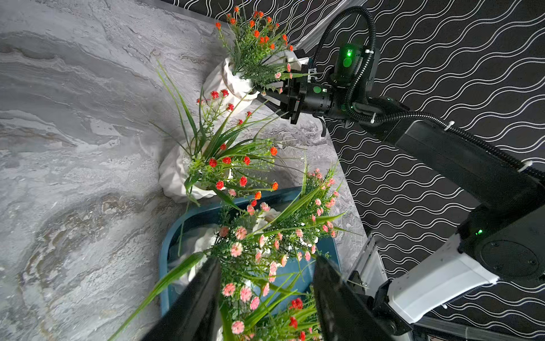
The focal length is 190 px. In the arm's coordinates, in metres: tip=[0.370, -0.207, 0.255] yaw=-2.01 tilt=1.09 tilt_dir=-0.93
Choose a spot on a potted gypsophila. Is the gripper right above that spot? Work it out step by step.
Potted gypsophila: pixel (174, 180)
Spot straight below the gripper: (183, 263)
Offset right in the picture ≈ -0.007 m
Offset up in the picture ≈ 0.092 m
Picture right, in the arm's axes = (cos(yaw), sin(yaw)) = (cos(-2.01), sin(-2.01)) = (-0.425, -0.905)
Picture up, in the arm's axes = (-sin(yaw), cos(yaw)) = (0.905, -0.425)
Move = offset right × picture right + offset up × picture up = -0.007 × (-0.425, -0.905) + 0.092 × (0.905, -0.425) = (0.086, -0.033) m
New position = tip + move = (0.370, -0.207) + (0.086, -0.033) = (0.456, -0.240) m
Length of the move = √(0.086² + (-0.033)²) = 0.092 m
Lined up (within 0.02 m)? 0.092 ≥ 0.02, so no
